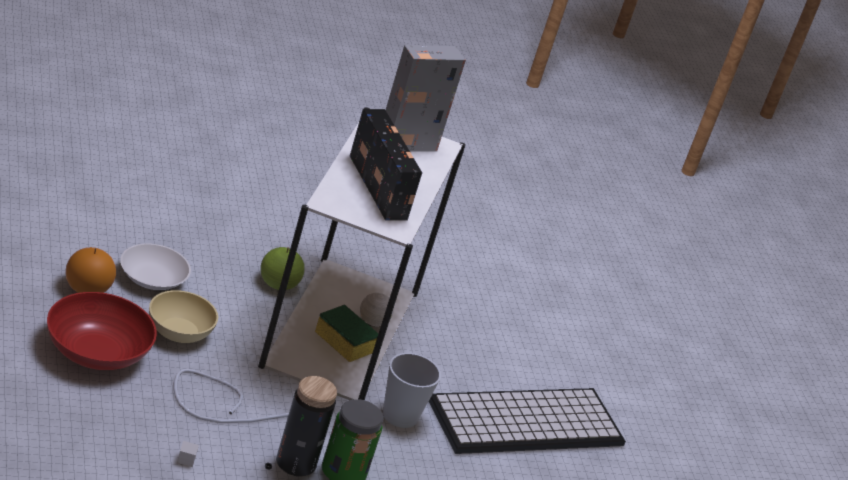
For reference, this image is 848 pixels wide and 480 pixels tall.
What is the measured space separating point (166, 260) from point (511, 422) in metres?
0.627

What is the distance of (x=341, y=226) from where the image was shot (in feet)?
11.398

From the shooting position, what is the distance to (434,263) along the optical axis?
136.03 inches

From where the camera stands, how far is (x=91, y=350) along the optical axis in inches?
118.70

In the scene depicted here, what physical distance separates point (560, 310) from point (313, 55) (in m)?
0.842

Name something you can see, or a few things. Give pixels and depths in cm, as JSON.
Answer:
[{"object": "bowl", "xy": [183, 316], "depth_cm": 313.8}, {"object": "cube", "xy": [187, 453], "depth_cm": 285.3}]

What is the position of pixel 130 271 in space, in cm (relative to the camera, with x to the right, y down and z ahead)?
(-47.5, 5.1, 319.6)

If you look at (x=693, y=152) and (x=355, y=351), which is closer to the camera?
(x=355, y=351)

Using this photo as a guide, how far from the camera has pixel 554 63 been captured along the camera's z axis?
13.730 ft

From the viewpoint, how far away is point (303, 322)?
10.528 feet

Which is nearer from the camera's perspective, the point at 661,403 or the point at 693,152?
the point at 661,403

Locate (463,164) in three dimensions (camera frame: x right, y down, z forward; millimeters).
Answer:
(75, -144, 3753)

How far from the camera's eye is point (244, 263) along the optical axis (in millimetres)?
3309

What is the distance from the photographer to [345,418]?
2.859 meters

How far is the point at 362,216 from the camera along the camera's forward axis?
2.944m

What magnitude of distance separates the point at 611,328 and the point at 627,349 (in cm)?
5.7

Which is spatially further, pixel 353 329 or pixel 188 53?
pixel 188 53

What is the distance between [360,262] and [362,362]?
0.931 feet
